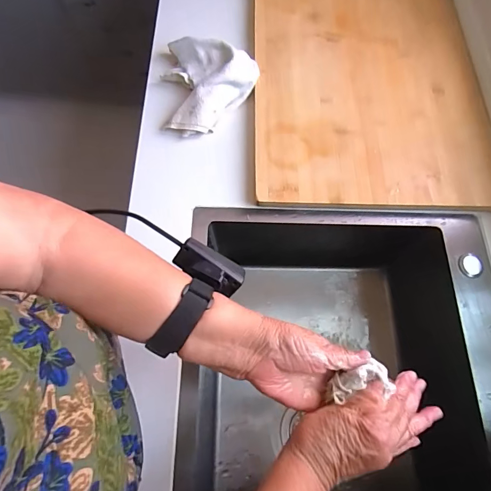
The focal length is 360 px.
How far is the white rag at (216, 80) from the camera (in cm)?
57.9
